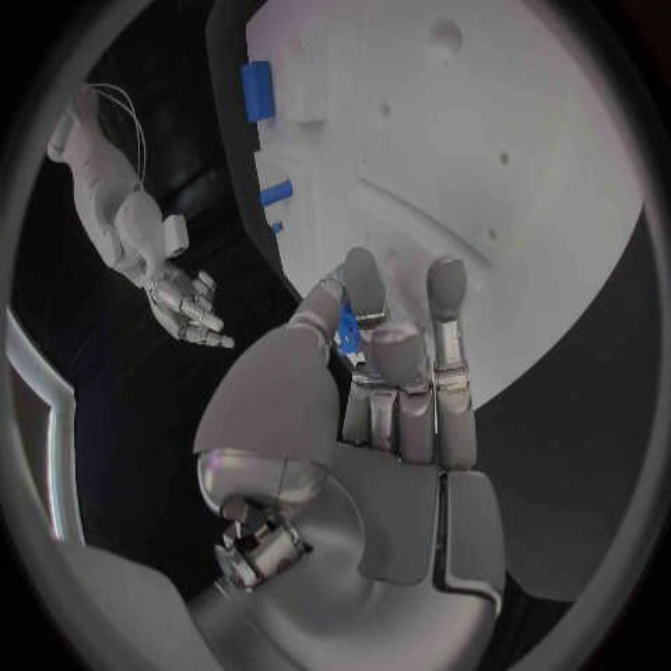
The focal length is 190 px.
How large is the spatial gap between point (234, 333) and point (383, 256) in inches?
33.67

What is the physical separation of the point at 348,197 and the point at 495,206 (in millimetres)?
113

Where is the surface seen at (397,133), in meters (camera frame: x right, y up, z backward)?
(0.034, 0.093, -0.082)

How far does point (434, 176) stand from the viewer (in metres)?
0.080

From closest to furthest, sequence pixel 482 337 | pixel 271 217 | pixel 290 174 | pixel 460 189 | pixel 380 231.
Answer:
1. pixel 460 189
2. pixel 482 337
3. pixel 380 231
4. pixel 290 174
5. pixel 271 217

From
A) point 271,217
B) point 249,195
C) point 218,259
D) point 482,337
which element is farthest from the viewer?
point 218,259

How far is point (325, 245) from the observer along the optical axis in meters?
0.207

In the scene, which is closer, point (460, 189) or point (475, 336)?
point (460, 189)

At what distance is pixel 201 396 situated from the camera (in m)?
0.684

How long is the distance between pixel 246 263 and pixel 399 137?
45.72 inches

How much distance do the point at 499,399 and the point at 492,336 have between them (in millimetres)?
48

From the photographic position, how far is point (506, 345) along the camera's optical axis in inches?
3.58

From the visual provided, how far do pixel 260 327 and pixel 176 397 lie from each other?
49.7 centimetres

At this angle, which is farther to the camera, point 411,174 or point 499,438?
point 499,438

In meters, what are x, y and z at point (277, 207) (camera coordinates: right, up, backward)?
(-0.087, 0.147, -0.240)

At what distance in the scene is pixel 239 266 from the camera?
3.406ft

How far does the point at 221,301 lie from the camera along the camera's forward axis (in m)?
0.914

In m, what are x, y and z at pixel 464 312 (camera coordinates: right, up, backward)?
(0.080, 0.012, -0.105)

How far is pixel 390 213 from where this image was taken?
11.9 cm

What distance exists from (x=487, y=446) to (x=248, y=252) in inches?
51.58

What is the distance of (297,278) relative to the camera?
1.098ft

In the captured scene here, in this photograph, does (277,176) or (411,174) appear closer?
(411,174)

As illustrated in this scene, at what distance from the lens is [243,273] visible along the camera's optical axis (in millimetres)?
1005
